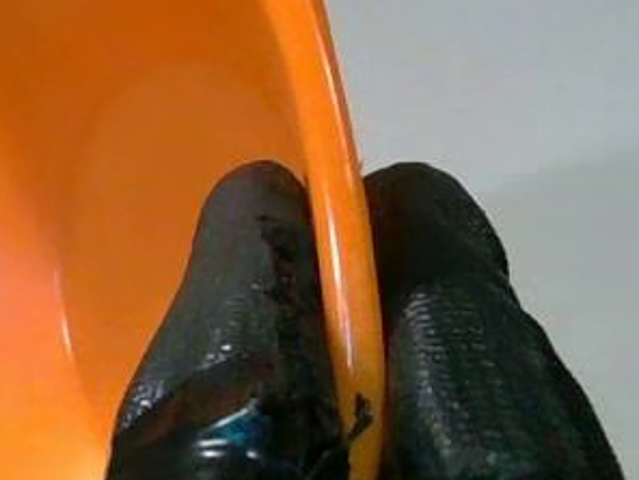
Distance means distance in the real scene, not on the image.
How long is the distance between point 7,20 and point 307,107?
12.3 centimetres

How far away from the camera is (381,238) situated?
7.9cm

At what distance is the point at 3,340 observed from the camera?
0.203 metres

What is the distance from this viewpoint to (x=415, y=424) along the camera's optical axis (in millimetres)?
64

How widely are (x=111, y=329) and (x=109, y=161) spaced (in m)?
0.037

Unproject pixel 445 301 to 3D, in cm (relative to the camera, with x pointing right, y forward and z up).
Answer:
(1.0, 7.0, -0.5)

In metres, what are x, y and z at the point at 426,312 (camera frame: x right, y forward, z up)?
(0.008, 0.070, -0.005)

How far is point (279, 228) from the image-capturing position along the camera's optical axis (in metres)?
0.074

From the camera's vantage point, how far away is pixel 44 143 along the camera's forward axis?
18.9 cm

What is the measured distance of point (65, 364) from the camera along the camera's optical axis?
0.201 meters

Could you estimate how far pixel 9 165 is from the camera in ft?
0.643

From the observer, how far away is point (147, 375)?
67 millimetres

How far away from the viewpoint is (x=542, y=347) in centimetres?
6.9

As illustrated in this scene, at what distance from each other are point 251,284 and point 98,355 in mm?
134

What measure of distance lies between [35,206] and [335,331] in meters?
0.146

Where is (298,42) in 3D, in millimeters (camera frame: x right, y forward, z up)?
(-2, 72, 16)
